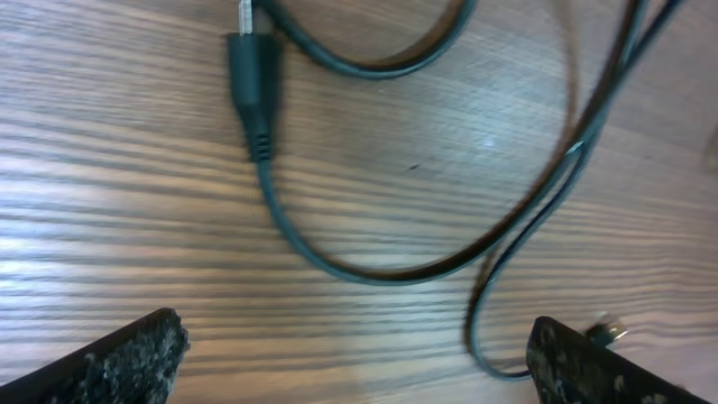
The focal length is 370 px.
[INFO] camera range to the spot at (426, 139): 16.4 centimeters
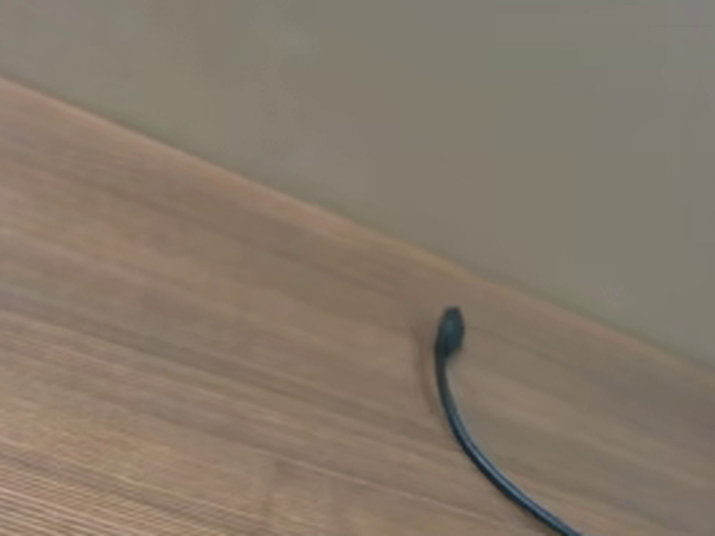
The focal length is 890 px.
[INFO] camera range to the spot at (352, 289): 55.1 centimeters
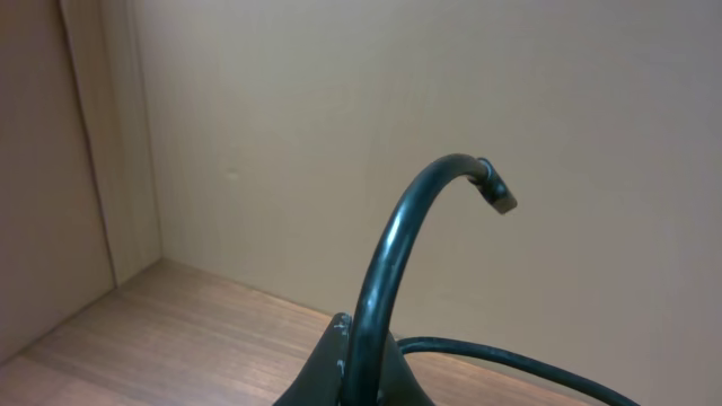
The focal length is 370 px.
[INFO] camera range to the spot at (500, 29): 44.0 centimeters
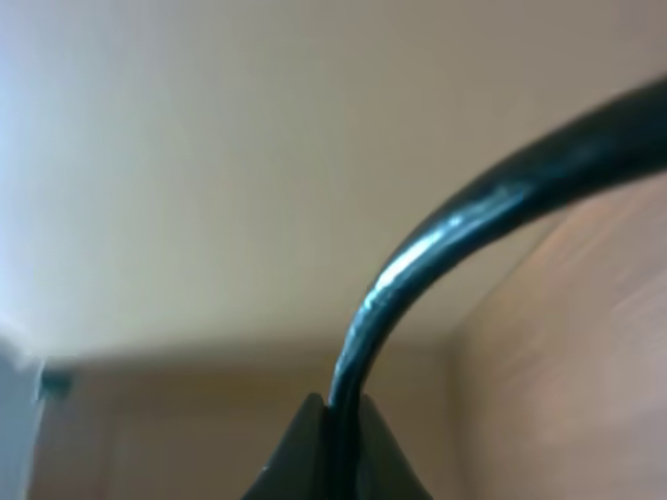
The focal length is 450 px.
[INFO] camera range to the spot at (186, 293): 64.0 centimeters
